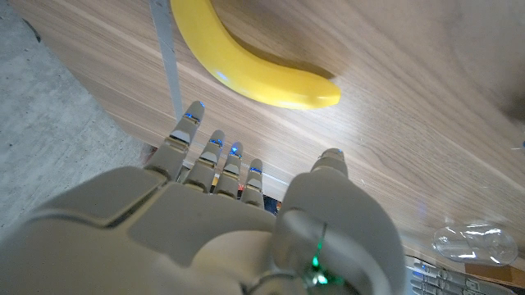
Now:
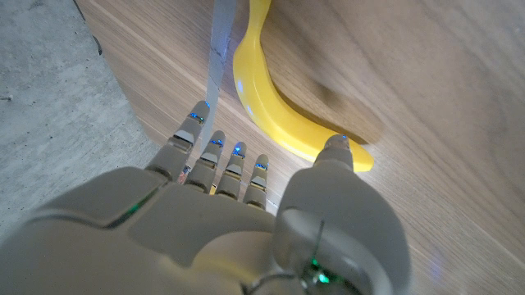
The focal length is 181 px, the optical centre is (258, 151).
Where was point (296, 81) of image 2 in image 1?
[246, 16]
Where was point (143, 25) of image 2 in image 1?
out of view
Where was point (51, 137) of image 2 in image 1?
[10, 144]
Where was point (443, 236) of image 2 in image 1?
[420, 161]
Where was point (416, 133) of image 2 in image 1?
[376, 47]
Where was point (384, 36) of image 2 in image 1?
out of view
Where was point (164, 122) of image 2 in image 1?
[135, 110]
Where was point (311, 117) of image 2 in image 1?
[272, 59]
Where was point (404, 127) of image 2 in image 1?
[364, 43]
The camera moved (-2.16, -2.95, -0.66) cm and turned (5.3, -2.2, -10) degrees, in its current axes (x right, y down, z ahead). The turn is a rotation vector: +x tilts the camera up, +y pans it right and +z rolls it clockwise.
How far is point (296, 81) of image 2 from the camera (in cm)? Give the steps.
Match in image 1: (246, 16)
Lens distortion: small, but non-square pixels can throw off triangulation
Estimated depth: about 16.6 cm
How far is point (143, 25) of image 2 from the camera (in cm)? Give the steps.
Match in image 1: out of view, so can't triangulate
Estimated depth: about 21.9 cm
